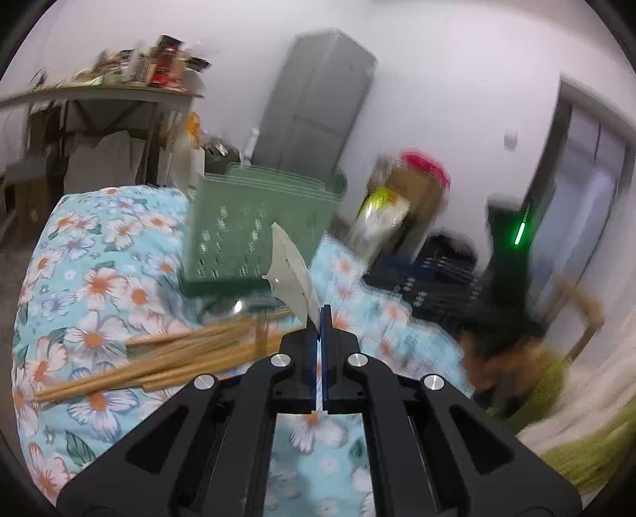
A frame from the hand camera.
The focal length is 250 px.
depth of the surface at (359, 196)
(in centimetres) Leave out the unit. 221.1
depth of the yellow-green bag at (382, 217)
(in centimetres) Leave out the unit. 150.4
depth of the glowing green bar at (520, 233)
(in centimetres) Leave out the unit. 13.2
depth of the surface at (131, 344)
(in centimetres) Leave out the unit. 14.9
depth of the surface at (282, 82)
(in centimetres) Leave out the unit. 184.4
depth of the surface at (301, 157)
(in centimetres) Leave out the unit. 200.4
